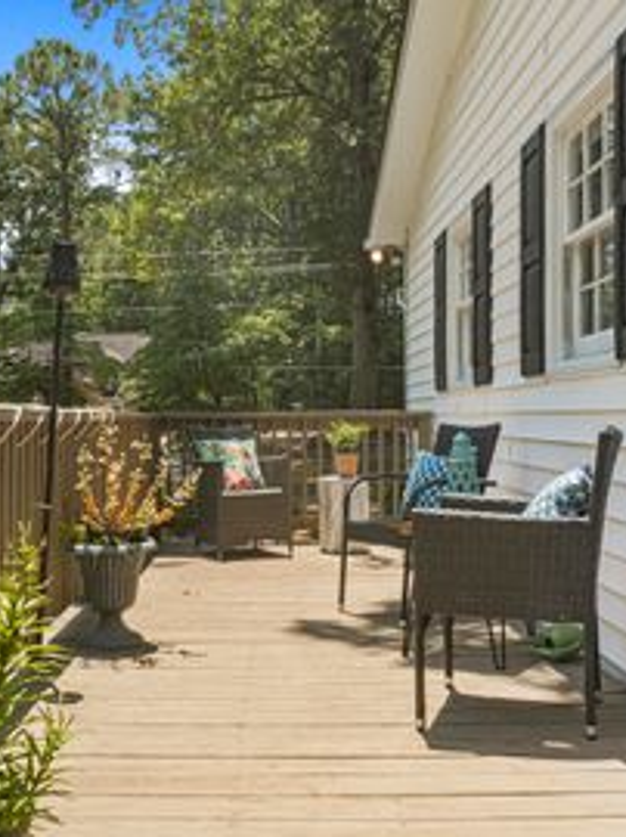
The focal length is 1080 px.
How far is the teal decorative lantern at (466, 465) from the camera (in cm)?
530.5
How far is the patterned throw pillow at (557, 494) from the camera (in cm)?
346.9
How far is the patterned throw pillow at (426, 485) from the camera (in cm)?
524.6
